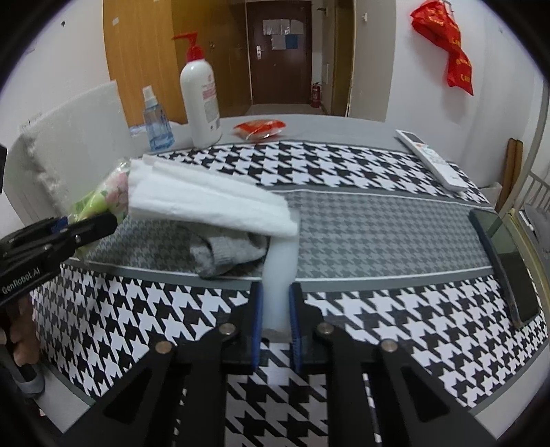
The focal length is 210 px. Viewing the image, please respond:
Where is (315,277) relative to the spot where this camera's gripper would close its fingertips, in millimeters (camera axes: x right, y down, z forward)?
(28, -5, 20)

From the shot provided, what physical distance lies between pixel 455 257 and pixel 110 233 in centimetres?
30.9

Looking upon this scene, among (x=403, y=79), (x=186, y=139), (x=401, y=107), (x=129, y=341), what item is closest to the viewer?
(x=129, y=341)

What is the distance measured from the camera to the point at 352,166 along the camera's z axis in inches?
9.95

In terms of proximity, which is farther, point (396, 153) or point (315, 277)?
point (396, 153)

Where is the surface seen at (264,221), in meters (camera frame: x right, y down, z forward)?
(-0.008, -0.008, 0.142)

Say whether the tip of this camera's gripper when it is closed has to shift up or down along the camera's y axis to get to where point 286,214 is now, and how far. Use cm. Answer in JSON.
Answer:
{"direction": "up", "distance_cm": 5.1}

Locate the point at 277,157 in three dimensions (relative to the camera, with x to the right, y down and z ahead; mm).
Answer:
(2, -103, 271)

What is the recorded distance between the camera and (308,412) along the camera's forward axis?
0.285ft

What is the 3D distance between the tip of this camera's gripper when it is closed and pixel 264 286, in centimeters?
0.9

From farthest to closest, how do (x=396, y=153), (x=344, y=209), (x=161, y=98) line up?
(x=161, y=98), (x=396, y=153), (x=344, y=209)

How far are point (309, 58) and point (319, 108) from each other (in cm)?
94.4

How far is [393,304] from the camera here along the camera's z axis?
0.425 ft

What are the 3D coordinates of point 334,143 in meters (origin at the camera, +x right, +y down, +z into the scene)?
(0.093, -0.142, 0.302)

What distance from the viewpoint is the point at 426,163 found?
0.254 meters

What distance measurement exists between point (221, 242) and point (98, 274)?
145 millimetres

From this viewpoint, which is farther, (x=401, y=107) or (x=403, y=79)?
(x=401, y=107)

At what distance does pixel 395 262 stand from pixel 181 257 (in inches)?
7.08

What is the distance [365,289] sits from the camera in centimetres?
14.0

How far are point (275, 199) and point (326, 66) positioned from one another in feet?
10.711

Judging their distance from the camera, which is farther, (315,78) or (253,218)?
(315,78)

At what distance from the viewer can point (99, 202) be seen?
0.117m

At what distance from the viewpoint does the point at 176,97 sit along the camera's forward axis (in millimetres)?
1051

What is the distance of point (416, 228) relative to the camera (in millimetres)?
177

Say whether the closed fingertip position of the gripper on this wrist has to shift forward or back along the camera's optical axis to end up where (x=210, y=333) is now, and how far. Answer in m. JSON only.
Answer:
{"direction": "back", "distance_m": 0.057}

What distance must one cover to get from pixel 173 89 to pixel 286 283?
1.462 meters

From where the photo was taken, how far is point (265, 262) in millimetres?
150
